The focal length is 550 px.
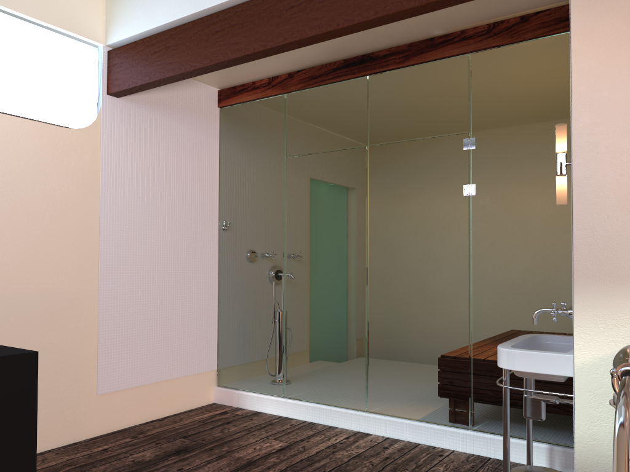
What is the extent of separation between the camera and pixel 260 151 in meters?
4.15

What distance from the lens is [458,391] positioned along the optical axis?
10.7 feet

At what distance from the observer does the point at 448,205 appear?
3292 mm

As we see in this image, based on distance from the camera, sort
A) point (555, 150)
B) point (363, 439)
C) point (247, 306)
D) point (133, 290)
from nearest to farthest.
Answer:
1. point (555, 150)
2. point (363, 439)
3. point (133, 290)
4. point (247, 306)

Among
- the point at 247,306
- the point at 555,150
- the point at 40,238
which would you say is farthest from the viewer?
the point at 247,306

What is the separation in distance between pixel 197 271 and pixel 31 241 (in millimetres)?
1290

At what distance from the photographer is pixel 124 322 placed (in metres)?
3.63

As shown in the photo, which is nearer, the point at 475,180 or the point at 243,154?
the point at 475,180

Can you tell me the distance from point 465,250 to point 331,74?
61.7 inches

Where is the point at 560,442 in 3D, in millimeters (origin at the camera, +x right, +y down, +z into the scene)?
(1325, 998, 2946)

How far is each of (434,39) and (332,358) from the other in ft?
7.14

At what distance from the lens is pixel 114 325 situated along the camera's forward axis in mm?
3571

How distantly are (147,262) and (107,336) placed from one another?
1.86 ft

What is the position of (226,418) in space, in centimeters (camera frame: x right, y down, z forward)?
(-64, 115, 391)

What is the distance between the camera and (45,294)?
10.5ft

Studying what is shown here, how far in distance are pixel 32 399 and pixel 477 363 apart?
2313mm

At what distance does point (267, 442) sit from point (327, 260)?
4.11 feet

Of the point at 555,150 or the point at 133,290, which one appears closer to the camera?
the point at 555,150

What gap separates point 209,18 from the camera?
307 cm

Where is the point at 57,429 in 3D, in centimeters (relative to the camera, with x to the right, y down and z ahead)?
(-154, 103, 327)

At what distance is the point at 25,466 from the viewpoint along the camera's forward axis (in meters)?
1.99

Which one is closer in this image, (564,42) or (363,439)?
(564,42)

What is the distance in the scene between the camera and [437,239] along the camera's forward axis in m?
3.33
